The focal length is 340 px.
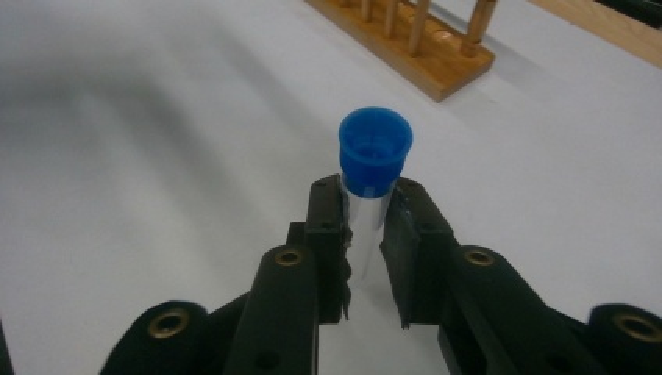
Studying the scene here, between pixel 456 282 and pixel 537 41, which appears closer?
pixel 456 282

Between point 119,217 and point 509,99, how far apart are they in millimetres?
307

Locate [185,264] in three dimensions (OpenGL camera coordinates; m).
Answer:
(-0.088, -0.047, -0.206)

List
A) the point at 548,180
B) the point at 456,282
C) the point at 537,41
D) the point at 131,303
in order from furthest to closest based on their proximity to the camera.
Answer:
the point at 537,41
the point at 548,180
the point at 131,303
the point at 456,282

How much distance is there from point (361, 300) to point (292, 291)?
0.471 ft

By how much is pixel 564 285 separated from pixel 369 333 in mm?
120

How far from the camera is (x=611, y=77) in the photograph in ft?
0.96

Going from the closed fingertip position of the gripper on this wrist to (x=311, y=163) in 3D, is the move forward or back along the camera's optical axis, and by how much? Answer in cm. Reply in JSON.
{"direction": "forward", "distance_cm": 13.3}

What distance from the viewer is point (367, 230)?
0.308ft

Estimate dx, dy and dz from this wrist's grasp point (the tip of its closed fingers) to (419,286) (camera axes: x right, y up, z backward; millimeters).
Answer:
(12, -15, 34)

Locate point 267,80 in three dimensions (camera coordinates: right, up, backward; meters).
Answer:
(-0.053, 0.092, -0.290)

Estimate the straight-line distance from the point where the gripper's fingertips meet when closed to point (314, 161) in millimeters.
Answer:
138

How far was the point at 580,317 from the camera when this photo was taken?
0.19 metres

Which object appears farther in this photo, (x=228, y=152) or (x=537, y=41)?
(x=537, y=41)

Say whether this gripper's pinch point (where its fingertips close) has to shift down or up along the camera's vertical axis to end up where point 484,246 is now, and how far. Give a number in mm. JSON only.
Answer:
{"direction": "down", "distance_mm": 28}

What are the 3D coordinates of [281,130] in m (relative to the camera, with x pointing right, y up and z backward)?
(-0.037, 0.044, -0.261)

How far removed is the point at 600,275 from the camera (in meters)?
0.20

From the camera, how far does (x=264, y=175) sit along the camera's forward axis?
0.24m

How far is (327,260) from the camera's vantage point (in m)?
0.08

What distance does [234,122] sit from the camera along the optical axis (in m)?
0.27

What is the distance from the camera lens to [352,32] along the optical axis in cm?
31.6

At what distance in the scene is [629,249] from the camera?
211mm

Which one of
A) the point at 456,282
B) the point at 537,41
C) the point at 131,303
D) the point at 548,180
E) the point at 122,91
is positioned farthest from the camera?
the point at 537,41

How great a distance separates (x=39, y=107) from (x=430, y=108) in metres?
0.31

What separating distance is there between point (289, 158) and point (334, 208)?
168 millimetres

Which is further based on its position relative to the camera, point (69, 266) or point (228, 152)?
point (228, 152)

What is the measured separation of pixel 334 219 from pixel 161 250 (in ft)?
0.56
